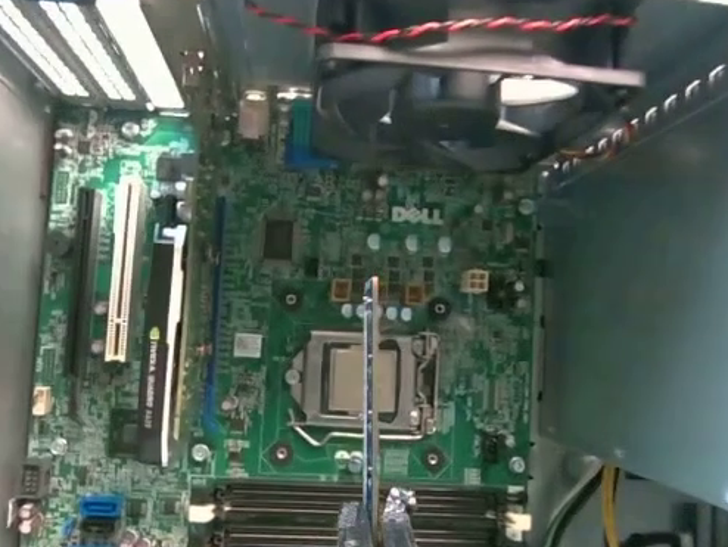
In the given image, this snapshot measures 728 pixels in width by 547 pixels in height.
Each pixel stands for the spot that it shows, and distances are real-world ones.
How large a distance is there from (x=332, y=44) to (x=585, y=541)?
281 mm

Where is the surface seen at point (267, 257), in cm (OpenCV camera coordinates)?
(-4.8, -0.8, 29.0)

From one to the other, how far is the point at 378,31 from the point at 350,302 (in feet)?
0.501

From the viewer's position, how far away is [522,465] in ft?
0.964

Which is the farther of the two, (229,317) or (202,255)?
(229,317)

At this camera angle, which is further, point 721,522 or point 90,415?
point 721,522

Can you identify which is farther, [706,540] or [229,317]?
[706,540]

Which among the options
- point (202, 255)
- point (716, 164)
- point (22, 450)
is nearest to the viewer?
point (716, 164)

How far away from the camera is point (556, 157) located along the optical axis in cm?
30.4

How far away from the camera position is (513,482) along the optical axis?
0.966ft

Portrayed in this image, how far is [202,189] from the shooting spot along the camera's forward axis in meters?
0.228

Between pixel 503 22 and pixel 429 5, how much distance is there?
2.1cm

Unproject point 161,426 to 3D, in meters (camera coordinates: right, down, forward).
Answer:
(-0.074, 0.056, 0.207)

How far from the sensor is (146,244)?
27.8 centimetres

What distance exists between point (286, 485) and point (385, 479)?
49 mm

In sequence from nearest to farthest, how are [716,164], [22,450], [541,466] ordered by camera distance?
[716,164] → [22,450] → [541,466]

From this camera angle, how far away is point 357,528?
0.142 meters

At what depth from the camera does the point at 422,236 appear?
30.2cm

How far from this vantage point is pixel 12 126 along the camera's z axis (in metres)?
0.249

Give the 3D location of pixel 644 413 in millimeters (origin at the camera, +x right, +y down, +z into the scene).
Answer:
(105, 53, 220)

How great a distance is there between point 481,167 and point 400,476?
153 millimetres

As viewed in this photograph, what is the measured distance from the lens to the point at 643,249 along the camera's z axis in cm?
23.0

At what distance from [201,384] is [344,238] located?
101 mm
